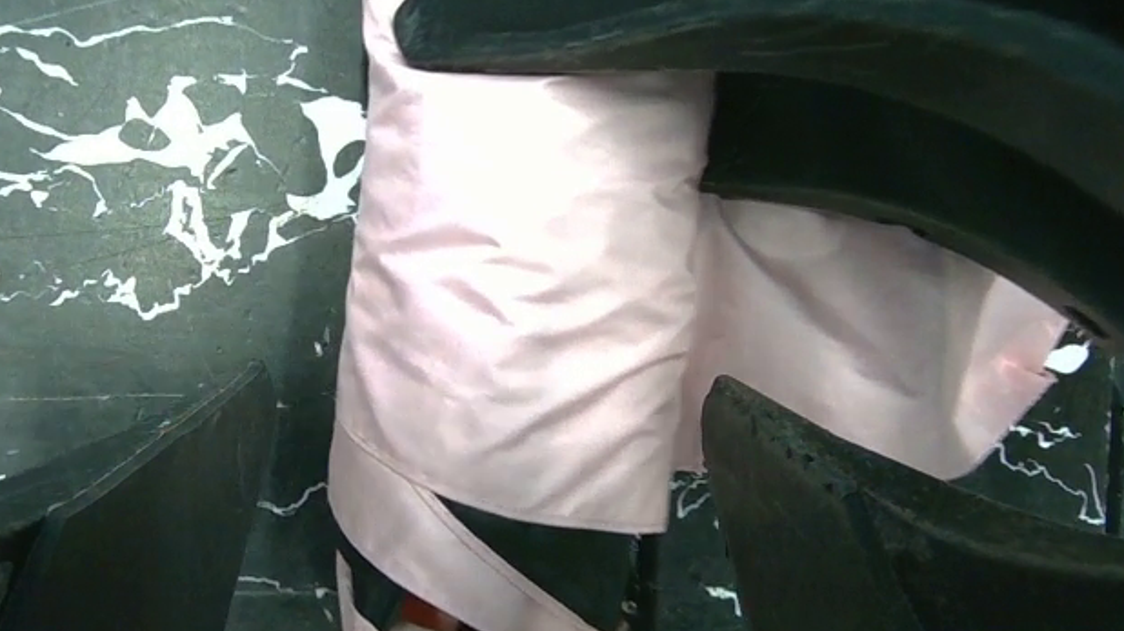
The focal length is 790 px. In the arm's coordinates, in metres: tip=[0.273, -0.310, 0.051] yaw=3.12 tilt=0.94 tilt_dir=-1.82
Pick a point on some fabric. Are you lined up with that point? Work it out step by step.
Fabric: at (562, 290)
Spot straight below the gripper: (481, 391)
Offset right in the image ≈ 0.007 m
Offset up in the image ≈ 0.019 m
Image right, in the arm's axes = (cos(yaw), sin(yaw)) = (cos(3.12), sin(3.12)) = (-1.000, 0.022)
Image up, in the arm's axes = (-sin(yaw), cos(yaw)) = (-0.022, -1.000)
Move = offset right × image right + offset up × image up = 0.007 × (-1.000, 0.022) + 0.019 × (-0.022, -1.000) = (-0.007, -0.019) m
New position = tip + move = (0.273, -0.310) + (-0.007, -0.019) = (0.266, -0.329) m
Distance to move = √((-0.007)² + (-0.019)²) = 0.02025 m
Lined up (within 0.02 m)? 0.02025 ≥ 0.02, so no
